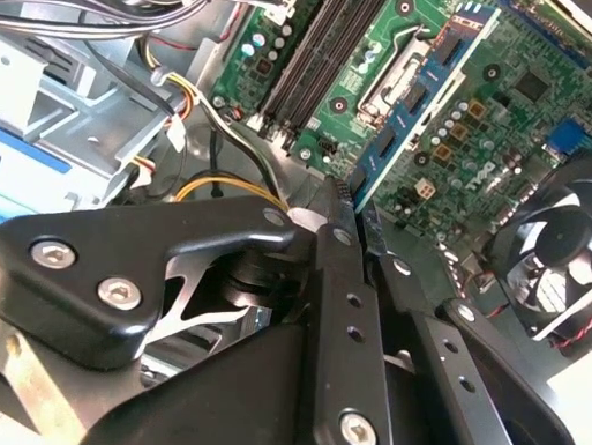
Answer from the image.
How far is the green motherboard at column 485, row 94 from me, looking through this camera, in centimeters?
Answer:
31.5
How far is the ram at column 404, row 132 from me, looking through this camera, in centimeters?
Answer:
15.2
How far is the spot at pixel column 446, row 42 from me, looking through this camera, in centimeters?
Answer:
15.2
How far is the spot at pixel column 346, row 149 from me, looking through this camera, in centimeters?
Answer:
34.0
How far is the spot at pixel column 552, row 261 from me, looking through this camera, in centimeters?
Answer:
25.9
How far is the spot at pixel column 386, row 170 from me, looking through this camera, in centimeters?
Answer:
15.3
